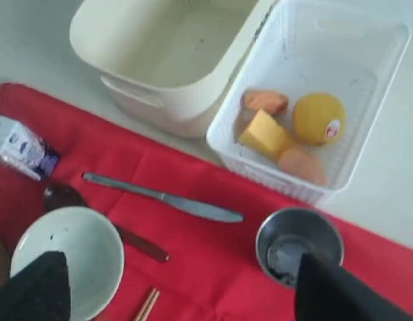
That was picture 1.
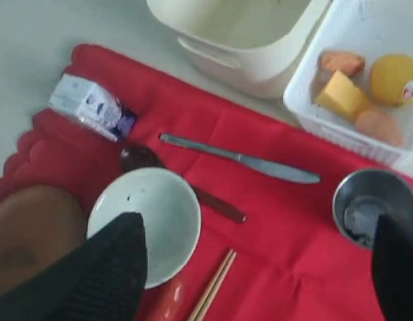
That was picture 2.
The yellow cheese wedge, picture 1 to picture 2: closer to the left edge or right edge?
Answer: right edge
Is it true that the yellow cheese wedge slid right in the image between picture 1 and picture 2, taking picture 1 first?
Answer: yes
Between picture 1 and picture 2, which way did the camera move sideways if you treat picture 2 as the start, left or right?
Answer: right
